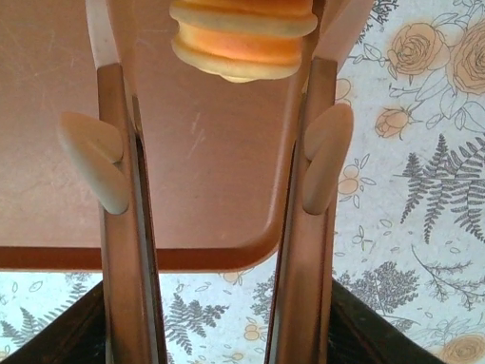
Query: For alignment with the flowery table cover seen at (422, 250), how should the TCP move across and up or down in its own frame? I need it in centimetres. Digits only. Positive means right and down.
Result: 14.3, 8.8
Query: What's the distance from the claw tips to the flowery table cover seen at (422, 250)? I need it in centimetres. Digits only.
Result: 21.0
